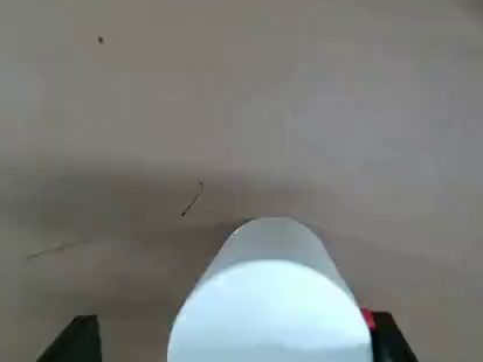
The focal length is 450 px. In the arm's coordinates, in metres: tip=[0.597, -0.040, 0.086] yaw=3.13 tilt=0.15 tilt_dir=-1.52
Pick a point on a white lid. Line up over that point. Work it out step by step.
White lid: pixel (270, 338)
Going straight down, the gripper lands at: (237, 316)
Gap right in the picture ≈ 0.012 m
Gap up in the picture ≈ 0.004 m
Picture right, in the arm's axes = (cos(yaw), sin(yaw)) = (cos(3.13), sin(3.13)) = (-1.000, 0.012)
Picture up, in the arm's axes = (-sin(yaw), cos(yaw)) = (-0.012, -1.000)
Move = gap right × picture right + gap up × picture up = 0.012 × (-1.000, 0.012) + 0.004 × (-0.012, -1.000) = (-0.012, -0.004) m
Goal = tip + move = (0.597, -0.040) + (-0.012, -0.004) = (0.585, -0.044) m
Length of the move = √((-0.012)² + (-0.004)²) = 0.013 m
Lined up to begin with (within 0.02 m)? 0.013 < 0.02, so yes
